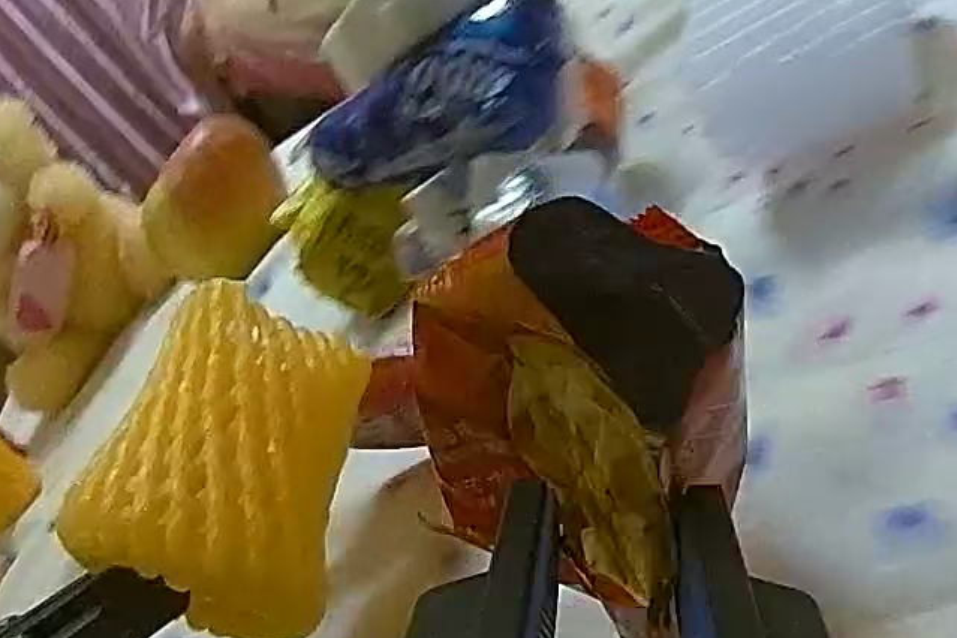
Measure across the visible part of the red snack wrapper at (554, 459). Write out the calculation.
Real span ≈ 4.7 cm
Edges: (432, 459), (743, 459)
Span in the image = 743 - 432 = 311 px
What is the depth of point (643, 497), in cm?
11.6
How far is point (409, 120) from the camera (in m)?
0.29
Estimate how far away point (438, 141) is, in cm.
28.7
